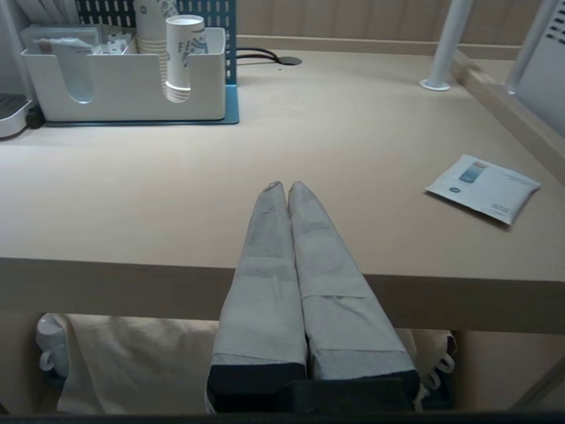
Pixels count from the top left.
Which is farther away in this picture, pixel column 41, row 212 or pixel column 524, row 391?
pixel column 524, row 391
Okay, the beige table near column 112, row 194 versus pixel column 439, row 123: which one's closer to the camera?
the beige table near column 112, row 194
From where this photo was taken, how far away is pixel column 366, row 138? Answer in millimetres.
591mm
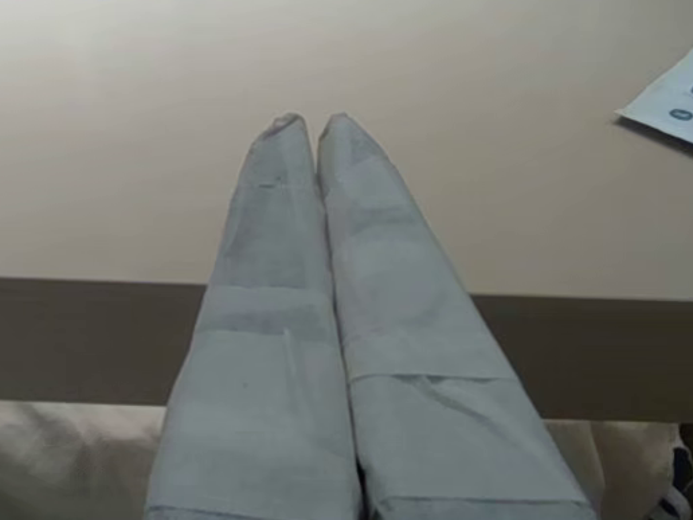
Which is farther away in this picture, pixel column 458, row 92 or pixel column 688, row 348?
pixel column 458, row 92
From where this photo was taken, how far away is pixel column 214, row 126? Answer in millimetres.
470mm
